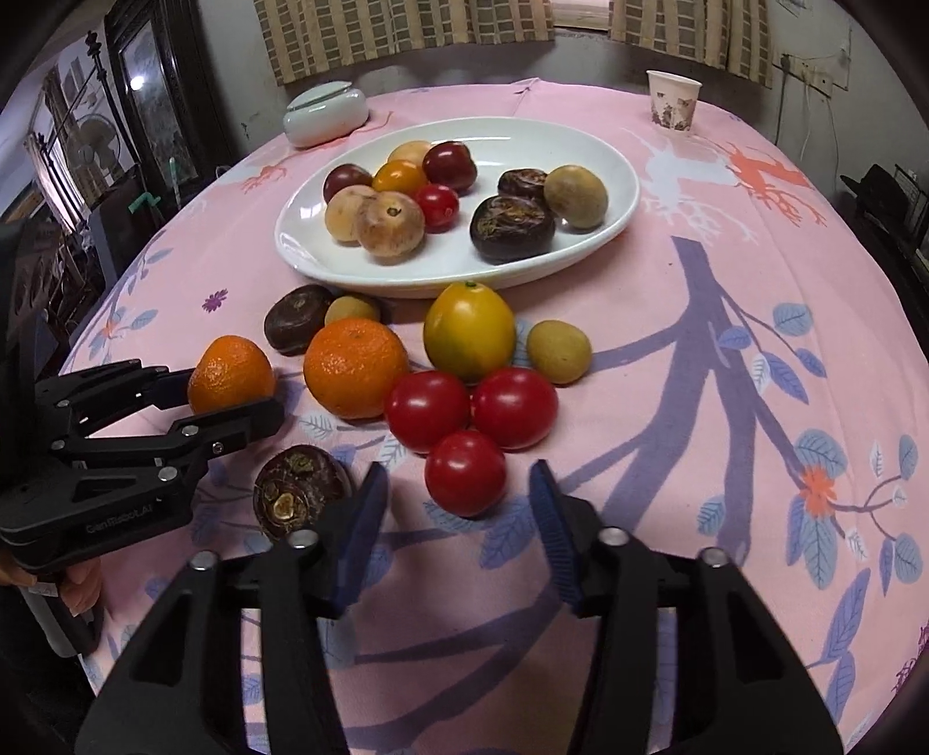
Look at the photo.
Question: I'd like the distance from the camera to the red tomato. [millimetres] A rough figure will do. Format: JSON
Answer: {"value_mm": 109}

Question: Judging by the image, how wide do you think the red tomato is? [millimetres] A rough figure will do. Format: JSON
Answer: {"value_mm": 27}

